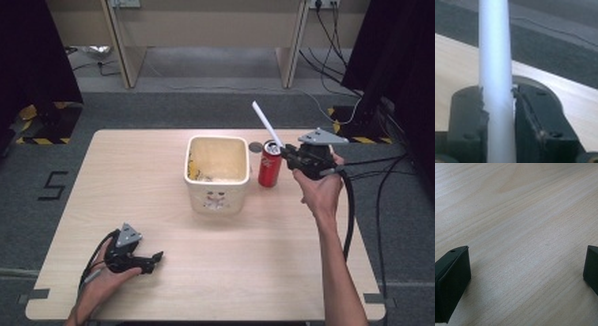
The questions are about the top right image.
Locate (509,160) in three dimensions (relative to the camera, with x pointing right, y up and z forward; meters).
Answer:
(-0.002, -0.022, 0.091)

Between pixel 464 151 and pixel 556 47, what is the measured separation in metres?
1.571

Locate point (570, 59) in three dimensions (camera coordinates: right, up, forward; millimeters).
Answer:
(240, 100, 1572)

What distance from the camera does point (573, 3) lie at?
6.453ft

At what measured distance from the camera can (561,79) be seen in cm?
44.4

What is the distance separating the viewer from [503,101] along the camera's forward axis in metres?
0.103

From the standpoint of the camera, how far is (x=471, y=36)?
1591mm

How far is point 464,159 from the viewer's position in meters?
0.075

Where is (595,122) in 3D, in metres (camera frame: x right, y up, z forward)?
(0.089, -0.048, 0.394)

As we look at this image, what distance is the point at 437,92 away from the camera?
390 mm

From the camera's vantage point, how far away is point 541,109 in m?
0.089

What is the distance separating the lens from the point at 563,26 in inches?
69.84

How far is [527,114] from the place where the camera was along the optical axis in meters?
0.088

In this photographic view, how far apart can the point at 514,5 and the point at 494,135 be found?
1822mm

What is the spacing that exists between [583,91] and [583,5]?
5.323 ft
